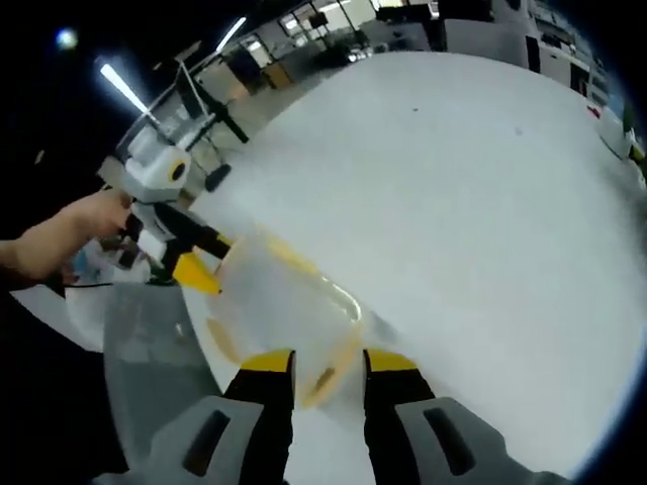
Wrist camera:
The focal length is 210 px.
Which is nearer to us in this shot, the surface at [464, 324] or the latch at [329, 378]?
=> the surface at [464, 324]
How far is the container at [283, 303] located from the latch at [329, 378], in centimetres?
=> 10.9 centimetres
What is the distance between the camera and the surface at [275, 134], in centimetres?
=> 54.3 centimetres
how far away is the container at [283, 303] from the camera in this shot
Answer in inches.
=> 10.2 inches
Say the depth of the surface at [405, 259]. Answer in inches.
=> 8.6 inches
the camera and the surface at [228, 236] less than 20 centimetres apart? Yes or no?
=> no
